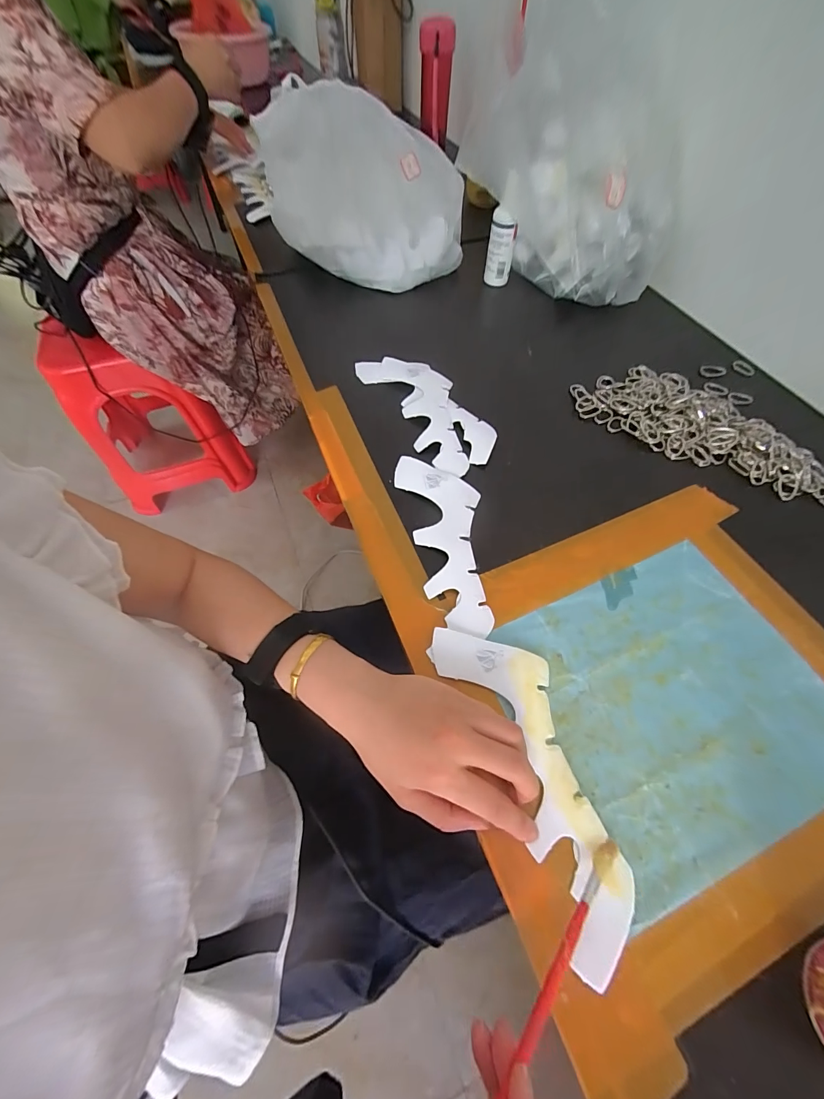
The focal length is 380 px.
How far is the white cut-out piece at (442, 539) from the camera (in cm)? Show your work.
Edges: (426, 463), (476, 637)
Physical span ≈ 17.7 cm
Span in the image = √((476 - 426)² + (637 - 463)²) = 181 px
Depth = focal length × physical span / span in the image = 380 × 17.7 / 181 = 37.2 cm
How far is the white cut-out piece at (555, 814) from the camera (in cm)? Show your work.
Edges: (435, 628), (603, 994)
Physical span ≈ 29.2 cm
Span in the image = √((603 - 435)² + (994 - 628)²) = 403 px
Depth = focal length × physical span / span in the image = 380 × 29.2 / 403 = 27.5 cm
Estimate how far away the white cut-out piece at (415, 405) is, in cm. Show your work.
Edges: (369, 362), (462, 476)
Physical span ≈ 17.8 cm
Span in the image = √((462 - 369)² + (476 - 362)²) = 147 px
Depth = focal length × physical span / span in the image = 380 × 17.8 / 147 = 46.0 cm
